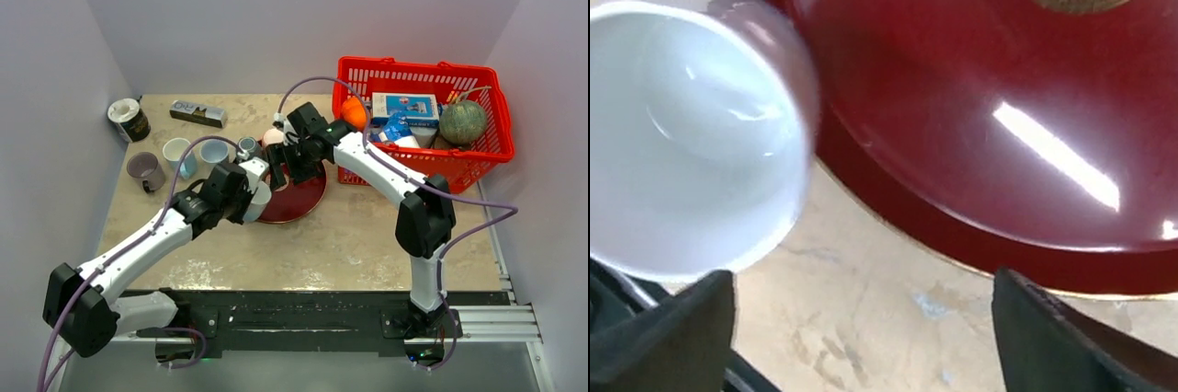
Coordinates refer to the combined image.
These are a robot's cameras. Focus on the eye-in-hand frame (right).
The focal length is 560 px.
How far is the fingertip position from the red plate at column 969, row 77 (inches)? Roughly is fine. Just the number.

5

